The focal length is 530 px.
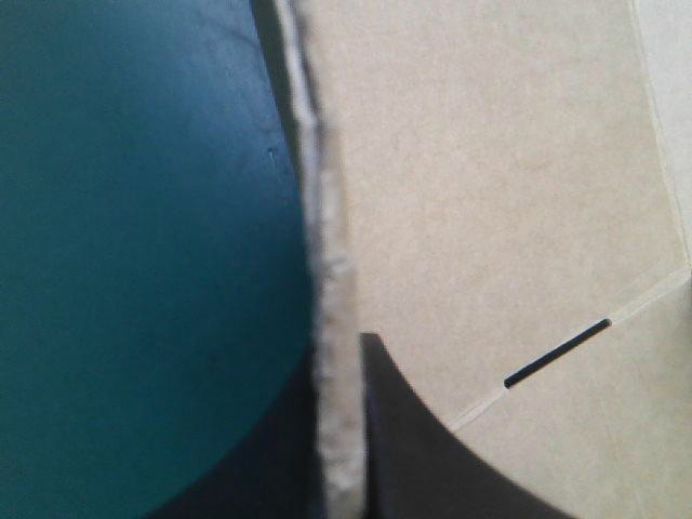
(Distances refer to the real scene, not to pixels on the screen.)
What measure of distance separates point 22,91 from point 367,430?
237 millimetres

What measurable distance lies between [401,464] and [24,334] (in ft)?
0.786

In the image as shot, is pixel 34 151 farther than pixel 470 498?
Yes

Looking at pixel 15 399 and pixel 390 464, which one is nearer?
pixel 390 464

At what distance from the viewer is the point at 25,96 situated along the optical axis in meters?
0.243

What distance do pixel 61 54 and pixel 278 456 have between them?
233 mm

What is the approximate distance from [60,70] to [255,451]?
228mm

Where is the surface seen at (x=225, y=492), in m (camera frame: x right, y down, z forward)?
(-0.014, 0.030, 0.063)

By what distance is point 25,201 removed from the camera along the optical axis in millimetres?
246

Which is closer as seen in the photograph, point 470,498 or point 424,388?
point 470,498

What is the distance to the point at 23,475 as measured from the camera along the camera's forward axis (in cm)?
25.6

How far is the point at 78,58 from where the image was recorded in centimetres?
24.1

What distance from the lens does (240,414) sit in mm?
250

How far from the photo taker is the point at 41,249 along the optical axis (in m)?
0.248

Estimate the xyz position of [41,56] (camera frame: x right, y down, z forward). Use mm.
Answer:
(-134, -79, 241)

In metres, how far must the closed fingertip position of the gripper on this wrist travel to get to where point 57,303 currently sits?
0.186

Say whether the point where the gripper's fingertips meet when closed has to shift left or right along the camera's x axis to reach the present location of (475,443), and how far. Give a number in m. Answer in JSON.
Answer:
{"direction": "right", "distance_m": 0.059}

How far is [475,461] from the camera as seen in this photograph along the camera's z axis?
71 mm

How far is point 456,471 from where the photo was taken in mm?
67

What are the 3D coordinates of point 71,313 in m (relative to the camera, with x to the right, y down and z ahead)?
(-0.125, 0.037, 0.250)

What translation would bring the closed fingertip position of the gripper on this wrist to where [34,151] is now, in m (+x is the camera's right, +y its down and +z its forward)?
(-0.141, -0.068, 0.125)

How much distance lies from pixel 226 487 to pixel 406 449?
0.024 metres

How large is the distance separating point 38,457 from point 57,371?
0.043 metres

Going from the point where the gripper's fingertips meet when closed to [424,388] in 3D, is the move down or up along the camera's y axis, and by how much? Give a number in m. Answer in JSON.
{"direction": "down", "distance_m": 0.038}

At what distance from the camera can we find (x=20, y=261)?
0.816 feet
